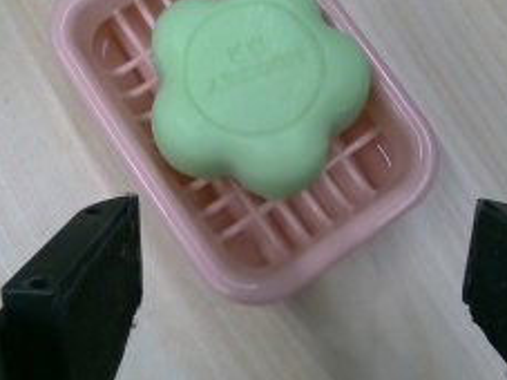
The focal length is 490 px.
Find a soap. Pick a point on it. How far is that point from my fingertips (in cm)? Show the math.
Where the fingertips would meet: pixel (294, 227), depth ≈ 11.2 cm
Soap: pixel (257, 79), depth ≈ 12.8 cm
Ahead = object depth − fingertip depth = 12.8 − 11.2 = 1.6 cm
Right of the fingertips ≈ -0.8 cm
Down from the fingertips ≈ -3.8 cm
Distance = √(ahead² + right² + down²) = √(1.6² + (-0.8)² + (-3.8)²) = 4.2 cm
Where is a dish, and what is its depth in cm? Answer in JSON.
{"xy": [400, 184], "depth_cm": 14.5}
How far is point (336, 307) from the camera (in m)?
0.17
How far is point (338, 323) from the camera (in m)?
0.17
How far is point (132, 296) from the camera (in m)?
0.09
